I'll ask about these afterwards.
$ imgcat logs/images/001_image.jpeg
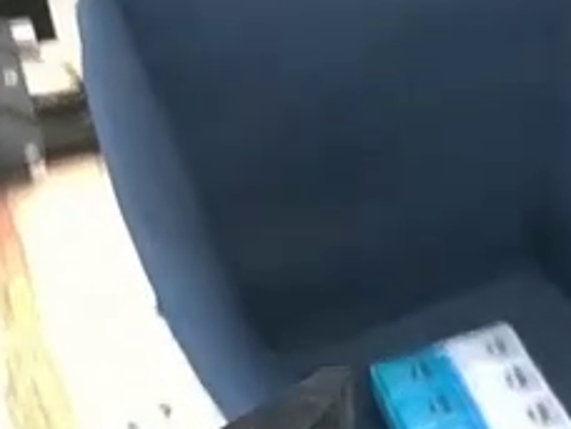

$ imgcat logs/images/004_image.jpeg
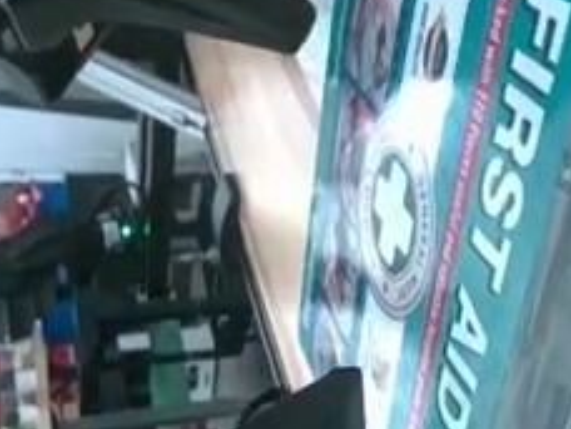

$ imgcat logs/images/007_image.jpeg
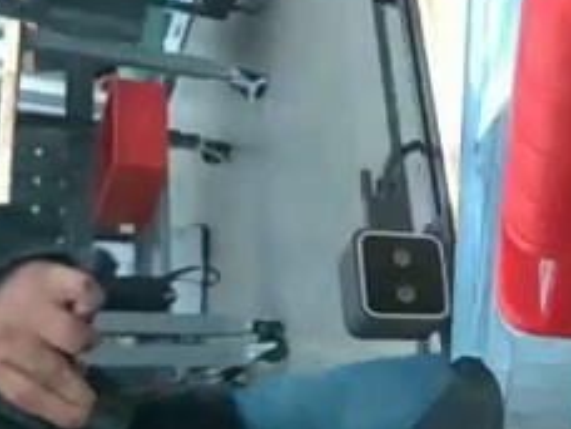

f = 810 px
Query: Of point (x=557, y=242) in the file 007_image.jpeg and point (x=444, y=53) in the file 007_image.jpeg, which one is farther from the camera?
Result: point (x=444, y=53) in the file 007_image.jpeg
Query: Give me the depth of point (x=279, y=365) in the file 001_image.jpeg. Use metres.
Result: 0.493 meters
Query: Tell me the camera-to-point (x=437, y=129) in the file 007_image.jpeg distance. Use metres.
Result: 0.449 meters
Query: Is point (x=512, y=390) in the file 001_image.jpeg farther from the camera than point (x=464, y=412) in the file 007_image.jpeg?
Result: yes
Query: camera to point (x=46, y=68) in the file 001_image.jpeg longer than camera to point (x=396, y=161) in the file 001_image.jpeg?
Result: yes
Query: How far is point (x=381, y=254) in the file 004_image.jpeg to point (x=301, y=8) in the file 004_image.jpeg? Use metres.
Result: 0.098 meters
